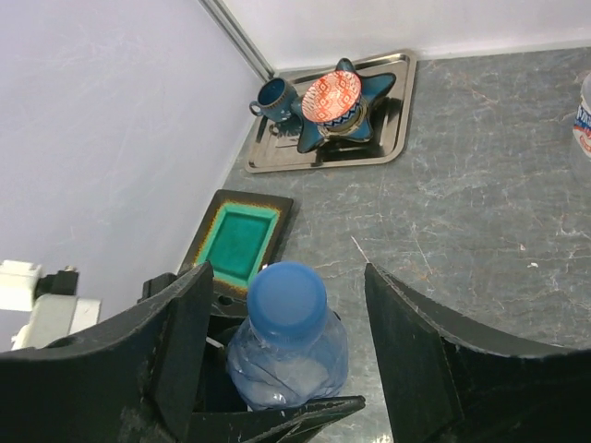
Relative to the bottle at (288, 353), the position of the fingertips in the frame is higher.
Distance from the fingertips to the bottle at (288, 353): 4 cm.
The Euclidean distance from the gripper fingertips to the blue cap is 1 cm.
